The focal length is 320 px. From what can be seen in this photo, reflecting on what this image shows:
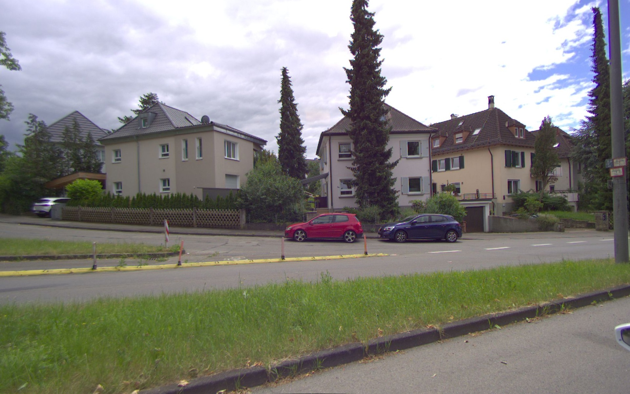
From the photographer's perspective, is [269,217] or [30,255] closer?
[30,255]

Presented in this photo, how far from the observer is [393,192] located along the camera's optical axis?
73.5 feet

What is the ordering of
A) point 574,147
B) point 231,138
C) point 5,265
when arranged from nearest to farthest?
point 5,265 → point 231,138 → point 574,147

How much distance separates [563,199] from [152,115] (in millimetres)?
39755

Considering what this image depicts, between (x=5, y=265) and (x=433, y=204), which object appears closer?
(x=5, y=265)

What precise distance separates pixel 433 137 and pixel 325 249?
3235 cm

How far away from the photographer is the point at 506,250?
11.9m

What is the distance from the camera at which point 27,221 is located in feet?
73.3

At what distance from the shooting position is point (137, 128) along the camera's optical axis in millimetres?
27996

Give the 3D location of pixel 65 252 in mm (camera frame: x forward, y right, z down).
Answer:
(10152, -7925, 1605)

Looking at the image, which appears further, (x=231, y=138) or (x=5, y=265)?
(x=231, y=138)

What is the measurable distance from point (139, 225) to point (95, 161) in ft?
55.5

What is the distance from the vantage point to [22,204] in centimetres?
2730

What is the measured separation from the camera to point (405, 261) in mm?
9461

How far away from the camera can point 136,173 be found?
92.9ft

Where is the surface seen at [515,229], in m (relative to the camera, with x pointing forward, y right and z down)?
(20.70, 12.70, 1.84)

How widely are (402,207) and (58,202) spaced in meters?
25.7

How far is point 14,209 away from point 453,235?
3433 cm

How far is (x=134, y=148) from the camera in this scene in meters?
28.4

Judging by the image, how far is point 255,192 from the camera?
821 inches

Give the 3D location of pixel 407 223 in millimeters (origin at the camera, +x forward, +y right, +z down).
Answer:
(16648, 4655, 1180)

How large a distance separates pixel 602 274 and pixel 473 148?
30880 mm

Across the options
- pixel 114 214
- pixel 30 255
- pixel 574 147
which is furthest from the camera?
pixel 574 147
